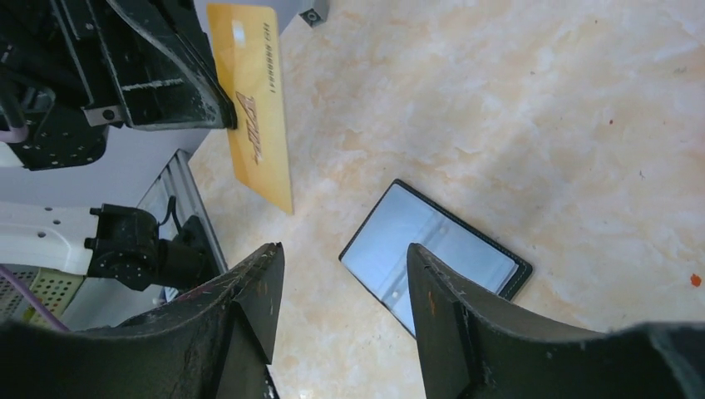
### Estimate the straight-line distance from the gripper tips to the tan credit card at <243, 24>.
About 0.097 m.

